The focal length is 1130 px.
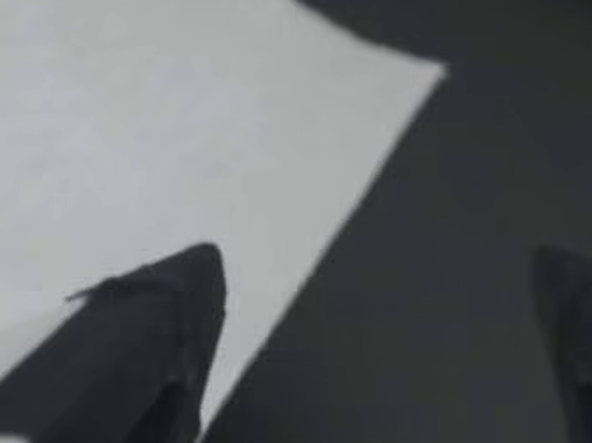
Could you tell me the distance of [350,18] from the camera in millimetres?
278

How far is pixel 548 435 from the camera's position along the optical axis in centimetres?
26.3

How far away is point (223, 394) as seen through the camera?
0.246m

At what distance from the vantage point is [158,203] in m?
0.250

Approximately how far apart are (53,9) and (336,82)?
0.217ft

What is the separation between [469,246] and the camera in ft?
0.888

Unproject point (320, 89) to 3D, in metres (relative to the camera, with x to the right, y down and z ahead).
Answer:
(0.006, -0.031, 0.269)

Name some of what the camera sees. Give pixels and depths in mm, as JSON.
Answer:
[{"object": "sheet", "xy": [29, 106], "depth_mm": 249}]

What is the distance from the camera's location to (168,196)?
0.251 meters

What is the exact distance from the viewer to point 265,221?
25.6 centimetres

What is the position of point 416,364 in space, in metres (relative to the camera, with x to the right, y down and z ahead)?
(0.028, 0.033, 0.259)

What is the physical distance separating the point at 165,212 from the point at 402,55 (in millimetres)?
73

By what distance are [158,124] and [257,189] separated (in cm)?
2.6

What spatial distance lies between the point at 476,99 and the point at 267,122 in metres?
0.055

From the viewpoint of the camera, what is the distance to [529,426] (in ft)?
0.860
